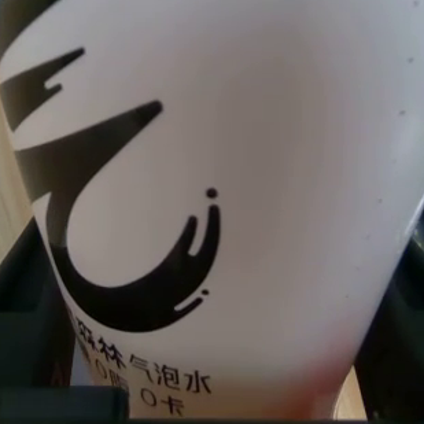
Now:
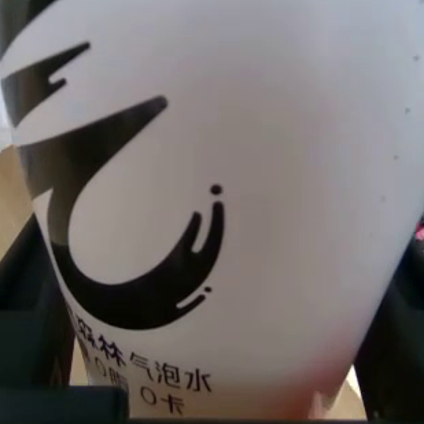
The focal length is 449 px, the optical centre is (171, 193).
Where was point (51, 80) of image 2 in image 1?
on the gripper
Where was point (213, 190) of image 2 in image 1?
moved
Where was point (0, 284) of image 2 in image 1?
on the gripper
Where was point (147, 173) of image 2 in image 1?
moved
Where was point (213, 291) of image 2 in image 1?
moved
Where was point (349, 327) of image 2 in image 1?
on the gripper
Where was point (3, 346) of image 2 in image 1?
on the gripper
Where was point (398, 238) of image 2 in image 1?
on the gripper
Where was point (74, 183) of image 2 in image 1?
on the gripper
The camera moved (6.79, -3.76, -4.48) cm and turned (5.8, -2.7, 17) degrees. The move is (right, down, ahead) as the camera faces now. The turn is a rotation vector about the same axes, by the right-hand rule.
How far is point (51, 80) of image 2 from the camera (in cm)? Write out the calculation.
Same point in image 1: it moves with the camera, so can't triangulate
Depth by eye ≈ 6.0 cm
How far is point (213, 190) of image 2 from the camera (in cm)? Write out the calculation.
Same point in image 1: it moved, so can't triangulate
Depth by eye ≈ 5.9 cm
